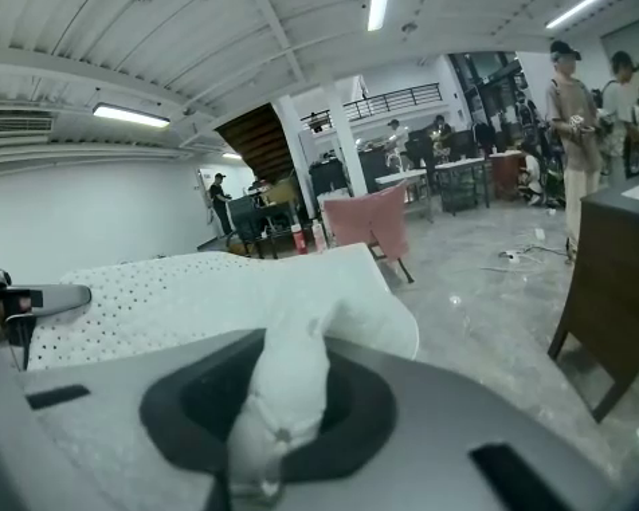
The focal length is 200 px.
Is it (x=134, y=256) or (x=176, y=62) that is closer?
(x=176, y=62)

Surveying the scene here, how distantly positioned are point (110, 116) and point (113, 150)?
1.03m

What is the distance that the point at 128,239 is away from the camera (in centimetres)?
243.1

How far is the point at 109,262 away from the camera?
2.09 metres

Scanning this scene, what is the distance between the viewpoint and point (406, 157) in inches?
129.55

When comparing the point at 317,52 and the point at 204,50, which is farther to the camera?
the point at 317,52

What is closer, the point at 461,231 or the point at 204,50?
the point at 204,50

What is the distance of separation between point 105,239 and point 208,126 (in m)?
2.69

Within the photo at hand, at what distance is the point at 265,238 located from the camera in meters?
3.26

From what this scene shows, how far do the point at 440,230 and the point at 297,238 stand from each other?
2.31 meters

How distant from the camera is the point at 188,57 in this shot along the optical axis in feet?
4.39

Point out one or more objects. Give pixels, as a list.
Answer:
- dark cabinet [630, 280]

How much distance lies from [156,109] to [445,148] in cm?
497.9

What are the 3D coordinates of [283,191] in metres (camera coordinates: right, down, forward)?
(-0.577, -1.078, 3.247)

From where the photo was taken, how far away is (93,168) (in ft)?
5.75

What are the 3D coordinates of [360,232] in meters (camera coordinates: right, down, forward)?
(0.303, -0.164, 1.506)

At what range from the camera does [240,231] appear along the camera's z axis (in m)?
3.23

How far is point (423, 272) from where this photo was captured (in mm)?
1805
